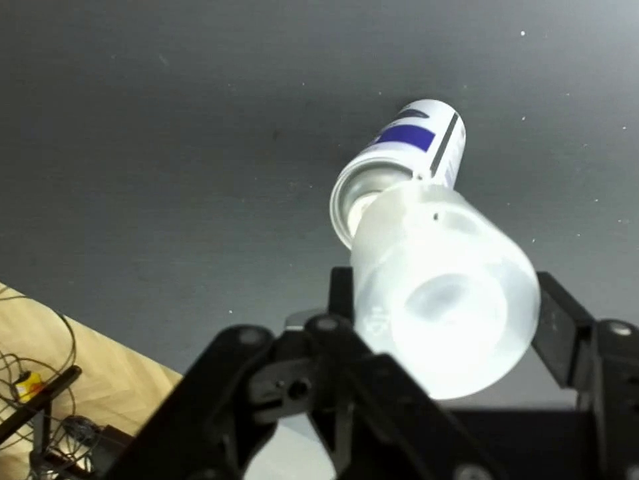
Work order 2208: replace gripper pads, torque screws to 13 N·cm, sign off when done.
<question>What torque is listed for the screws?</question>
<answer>The listed torque is 13 N·cm.</answer>
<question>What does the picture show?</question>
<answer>A black gripper and a translucent white container are seen above a dark surface with a white and blue can lying on it, and wood-look flooring with cables is at the lower left.</answer>
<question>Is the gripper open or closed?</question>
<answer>Partly open, fingers apart</answer>
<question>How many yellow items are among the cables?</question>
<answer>Just one</answer>
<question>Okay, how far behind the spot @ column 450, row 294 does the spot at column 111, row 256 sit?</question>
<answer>about 43.5cm</answer>
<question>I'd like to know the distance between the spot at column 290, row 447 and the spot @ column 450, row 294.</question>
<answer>about 54.9cm</answer>
